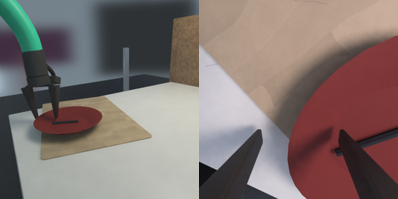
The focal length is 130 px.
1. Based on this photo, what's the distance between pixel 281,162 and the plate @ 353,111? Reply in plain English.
The segment joining pixel 281,162 and the plate @ 353,111 has a length of 0.098 m.
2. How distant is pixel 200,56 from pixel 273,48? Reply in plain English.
The straight-line distance between pixel 273,48 and pixel 200,56 is 0.057 m.
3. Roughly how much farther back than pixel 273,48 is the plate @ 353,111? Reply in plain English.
With pixel 273,48 set to zero depth, the plate @ 353,111 sits at 0.021 m.
